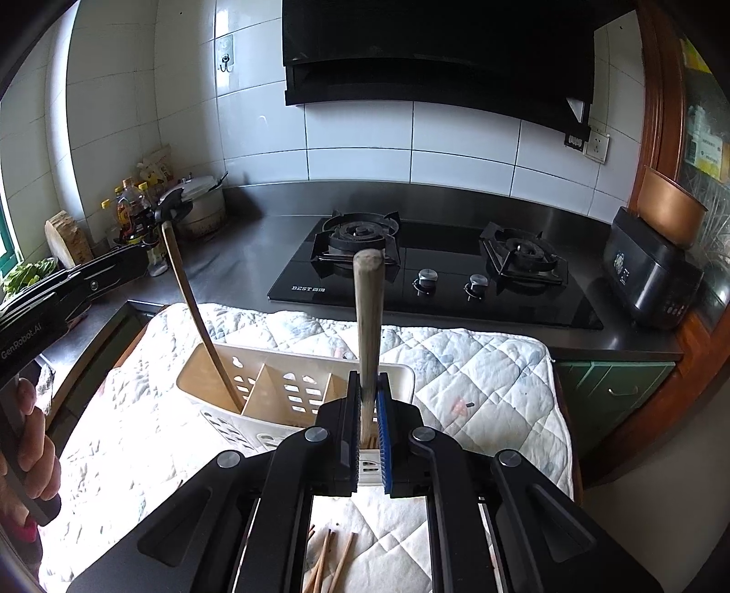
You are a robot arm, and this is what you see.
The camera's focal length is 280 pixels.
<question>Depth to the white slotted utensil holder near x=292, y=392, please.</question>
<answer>~259 mm</answer>
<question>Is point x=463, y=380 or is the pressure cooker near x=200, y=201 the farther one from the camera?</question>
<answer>the pressure cooker near x=200, y=201</answer>
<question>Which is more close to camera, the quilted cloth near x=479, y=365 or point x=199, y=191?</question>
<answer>the quilted cloth near x=479, y=365</answer>
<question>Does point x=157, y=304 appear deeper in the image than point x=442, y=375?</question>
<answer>yes</answer>
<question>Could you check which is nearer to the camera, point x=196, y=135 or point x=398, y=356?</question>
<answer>point x=398, y=356</answer>
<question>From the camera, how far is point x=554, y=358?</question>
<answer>~454 mm</answer>
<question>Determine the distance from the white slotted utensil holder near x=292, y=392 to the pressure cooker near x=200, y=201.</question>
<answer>~785 mm</answer>
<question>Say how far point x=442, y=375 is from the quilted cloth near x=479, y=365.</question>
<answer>~61 mm</answer>
